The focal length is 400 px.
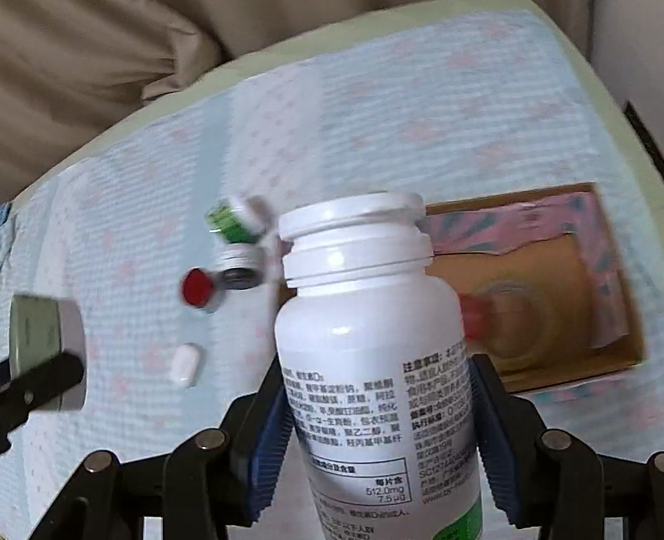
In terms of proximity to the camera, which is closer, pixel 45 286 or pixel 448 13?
pixel 448 13

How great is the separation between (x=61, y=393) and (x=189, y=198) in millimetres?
499

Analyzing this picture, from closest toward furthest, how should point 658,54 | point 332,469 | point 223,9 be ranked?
point 332,469 < point 658,54 < point 223,9

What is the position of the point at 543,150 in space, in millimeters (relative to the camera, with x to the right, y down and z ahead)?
(255, -147, 414)

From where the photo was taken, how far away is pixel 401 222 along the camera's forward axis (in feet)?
0.309

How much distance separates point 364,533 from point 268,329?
1.314ft

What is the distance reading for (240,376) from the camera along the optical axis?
46.9cm

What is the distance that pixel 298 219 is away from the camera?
0.316 ft

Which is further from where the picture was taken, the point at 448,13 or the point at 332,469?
the point at 448,13

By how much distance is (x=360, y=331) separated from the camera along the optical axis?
0.275 ft

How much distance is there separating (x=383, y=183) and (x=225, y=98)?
0.390 m

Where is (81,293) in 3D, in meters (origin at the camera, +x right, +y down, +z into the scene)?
(-0.485, 0.047, 0.645)

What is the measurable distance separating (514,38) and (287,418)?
0.627m

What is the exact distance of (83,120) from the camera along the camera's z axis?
87.4cm

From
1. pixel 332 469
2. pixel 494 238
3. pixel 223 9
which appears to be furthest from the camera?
pixel 223 9

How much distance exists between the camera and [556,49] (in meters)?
0.448

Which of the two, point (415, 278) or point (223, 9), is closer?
point (415, 278)

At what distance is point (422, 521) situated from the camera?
0.084 m

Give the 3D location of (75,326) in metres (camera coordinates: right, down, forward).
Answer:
(-0.139, 0.030, 0.177)

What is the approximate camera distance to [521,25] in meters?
0.489

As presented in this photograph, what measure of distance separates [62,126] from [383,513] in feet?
3.771

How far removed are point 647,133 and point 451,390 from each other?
2.518 ft

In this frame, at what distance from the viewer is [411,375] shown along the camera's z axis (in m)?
0.083
